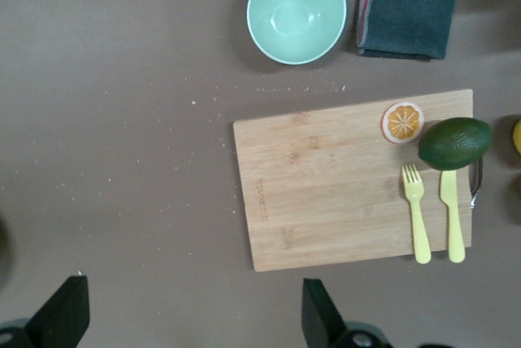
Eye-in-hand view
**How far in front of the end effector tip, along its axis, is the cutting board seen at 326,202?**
About 362 mm.

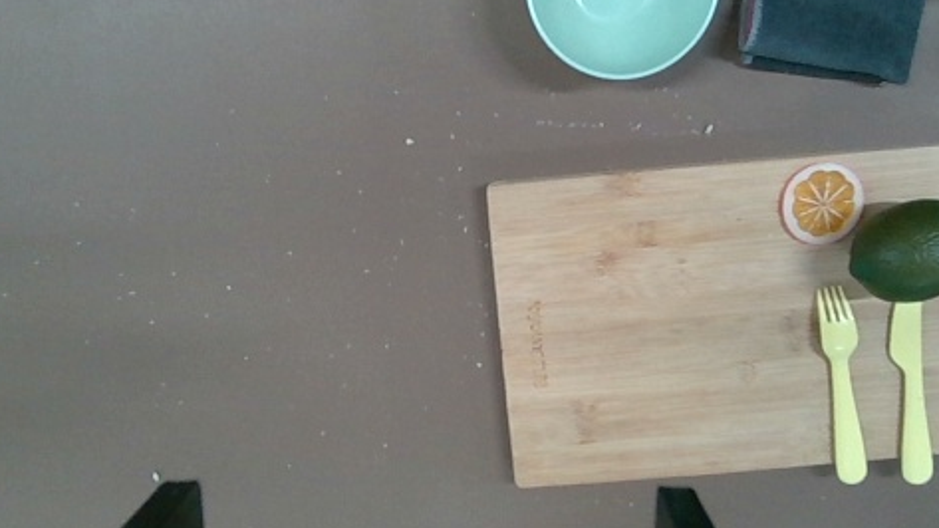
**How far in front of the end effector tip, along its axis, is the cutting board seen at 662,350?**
About 389 mm.

